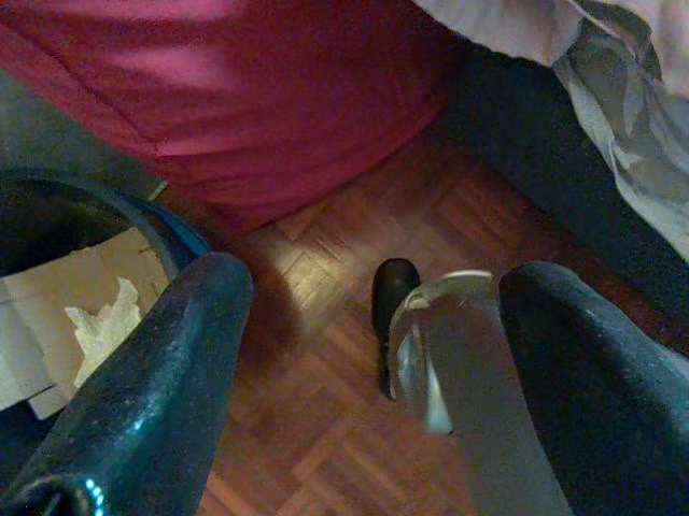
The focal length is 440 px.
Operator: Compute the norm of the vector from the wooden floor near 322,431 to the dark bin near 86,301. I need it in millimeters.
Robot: Straight line: 346 mm.
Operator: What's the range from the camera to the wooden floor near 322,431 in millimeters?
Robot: Its depth is about 601 mm.
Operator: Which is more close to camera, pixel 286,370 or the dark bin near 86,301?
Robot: The dark bin near 86,301.
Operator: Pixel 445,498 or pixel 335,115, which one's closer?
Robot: Pixel 335,115, by the look of it.
